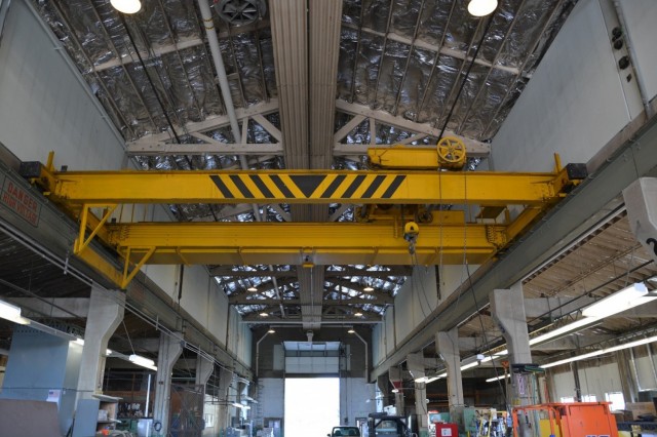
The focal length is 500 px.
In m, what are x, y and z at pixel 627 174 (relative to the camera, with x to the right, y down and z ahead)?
(3.93, -0.57, 6.56)

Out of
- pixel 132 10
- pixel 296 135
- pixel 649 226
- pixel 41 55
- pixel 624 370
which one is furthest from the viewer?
pixel 624 370

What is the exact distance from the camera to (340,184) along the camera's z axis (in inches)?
329

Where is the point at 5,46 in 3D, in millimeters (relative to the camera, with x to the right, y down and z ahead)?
(-4872, -2595, 7539)

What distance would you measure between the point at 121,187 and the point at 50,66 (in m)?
2.68

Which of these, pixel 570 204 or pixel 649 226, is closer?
pixel 649 226

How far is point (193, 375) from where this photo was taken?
85.0 ft

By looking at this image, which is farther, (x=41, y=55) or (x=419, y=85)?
(x=419, y=85)

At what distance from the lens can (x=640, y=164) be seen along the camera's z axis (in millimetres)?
6297

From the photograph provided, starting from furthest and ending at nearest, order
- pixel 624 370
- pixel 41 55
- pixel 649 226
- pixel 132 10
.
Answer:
pixel 624 370 → pixel 41 55 → pixel 132 10 → pixel 649 226

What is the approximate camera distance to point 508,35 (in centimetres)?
960

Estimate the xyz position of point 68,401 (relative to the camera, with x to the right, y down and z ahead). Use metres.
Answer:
(-5.91, 4.16, 11.35)

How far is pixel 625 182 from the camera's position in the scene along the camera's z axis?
6602mm

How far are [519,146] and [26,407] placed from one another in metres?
10.4

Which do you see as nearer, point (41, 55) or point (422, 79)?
point (41, 55)

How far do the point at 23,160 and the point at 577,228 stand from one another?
8.94 m

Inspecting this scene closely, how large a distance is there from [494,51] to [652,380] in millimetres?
14237

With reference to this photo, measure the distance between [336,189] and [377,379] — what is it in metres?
27.4

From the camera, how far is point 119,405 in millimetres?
23828

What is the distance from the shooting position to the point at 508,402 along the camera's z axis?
1147 centimetres

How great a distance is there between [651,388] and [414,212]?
13.8 metres

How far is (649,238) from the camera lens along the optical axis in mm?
6195

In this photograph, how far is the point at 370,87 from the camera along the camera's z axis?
12.2 meters
